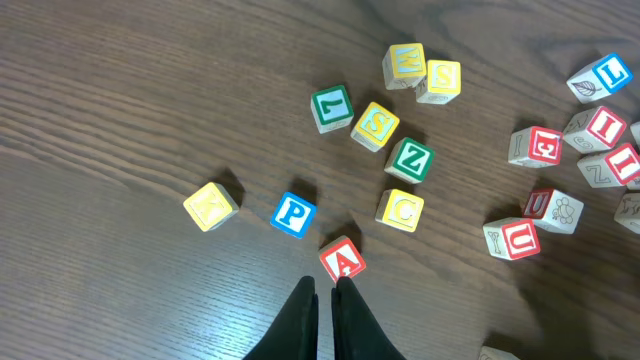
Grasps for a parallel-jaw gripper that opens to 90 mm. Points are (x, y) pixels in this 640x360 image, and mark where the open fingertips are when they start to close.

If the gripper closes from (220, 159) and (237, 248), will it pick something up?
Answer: Yes

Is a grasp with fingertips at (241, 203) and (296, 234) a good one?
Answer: No

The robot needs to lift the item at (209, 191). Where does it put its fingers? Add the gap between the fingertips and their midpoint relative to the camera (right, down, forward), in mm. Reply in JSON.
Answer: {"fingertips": [[191, 224], [241, 188]], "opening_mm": 53, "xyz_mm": [-94, 23, 289]}

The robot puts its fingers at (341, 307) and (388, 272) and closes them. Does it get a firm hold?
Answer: No

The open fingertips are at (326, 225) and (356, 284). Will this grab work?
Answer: Yes

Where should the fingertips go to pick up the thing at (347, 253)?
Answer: [[316, 274], [361, 238]]

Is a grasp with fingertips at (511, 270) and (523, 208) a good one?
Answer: No

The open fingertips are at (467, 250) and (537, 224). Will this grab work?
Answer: No

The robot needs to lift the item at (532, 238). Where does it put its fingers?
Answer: [[481, 208], [527, 265]]

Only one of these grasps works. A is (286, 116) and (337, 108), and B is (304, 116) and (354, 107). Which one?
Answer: B

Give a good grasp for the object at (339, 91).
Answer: [[303, 122], [356, 105]]

